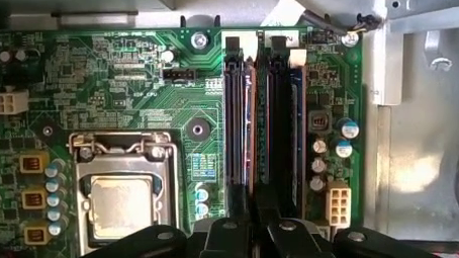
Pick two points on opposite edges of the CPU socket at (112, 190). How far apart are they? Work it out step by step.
Actual span: about 5.0 cm
Edges: (77, 194), (177, 184)
Apparent span = sqrt((177 - 77)^2 + (194 - 184)^2) = 100 px
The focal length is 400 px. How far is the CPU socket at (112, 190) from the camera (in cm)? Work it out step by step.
Depth = focal length * actual span / apparent span = 400 * 5.0 / 100 = 20.0 cm
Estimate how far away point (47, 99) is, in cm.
19.7
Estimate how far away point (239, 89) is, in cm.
18.2
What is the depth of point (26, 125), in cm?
19.8
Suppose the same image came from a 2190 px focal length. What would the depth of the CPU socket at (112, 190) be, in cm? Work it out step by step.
Depth = focal length * actual span / apparent span = 2190 * 5.0 / 100 = 109.5 cm
